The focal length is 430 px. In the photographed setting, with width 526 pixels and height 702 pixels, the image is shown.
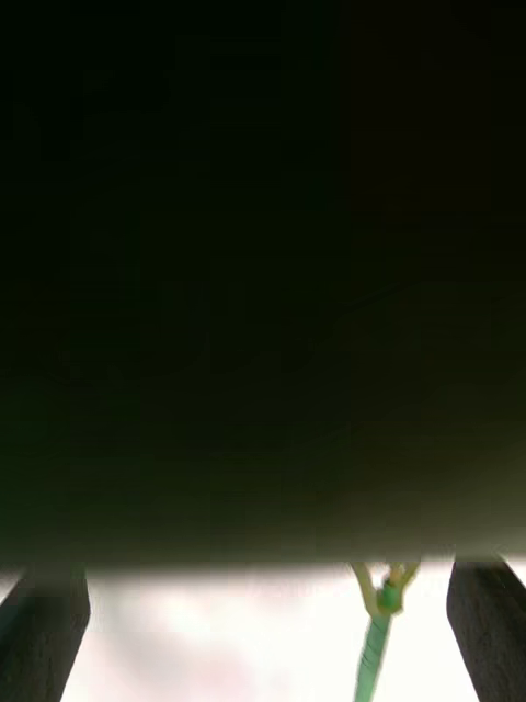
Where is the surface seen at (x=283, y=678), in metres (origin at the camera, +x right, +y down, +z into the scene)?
(0.008, 0.097, 0.127)

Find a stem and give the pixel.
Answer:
(378,636)

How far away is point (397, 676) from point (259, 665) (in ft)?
0.141

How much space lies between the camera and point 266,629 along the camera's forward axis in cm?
12.3

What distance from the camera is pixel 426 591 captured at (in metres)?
0.126

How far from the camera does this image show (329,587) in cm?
12.2

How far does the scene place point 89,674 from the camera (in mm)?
121

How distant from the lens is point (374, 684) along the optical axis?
0.423ft

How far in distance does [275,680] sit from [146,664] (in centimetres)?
3.8

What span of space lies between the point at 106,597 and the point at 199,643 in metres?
0.030

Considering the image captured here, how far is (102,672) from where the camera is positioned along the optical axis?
121 millimetres

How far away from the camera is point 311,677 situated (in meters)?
0.127

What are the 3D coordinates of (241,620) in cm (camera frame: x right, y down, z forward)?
(-0.5, 7.6, 12.2)

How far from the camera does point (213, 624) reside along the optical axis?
0.121m

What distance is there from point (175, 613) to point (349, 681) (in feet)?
0.189
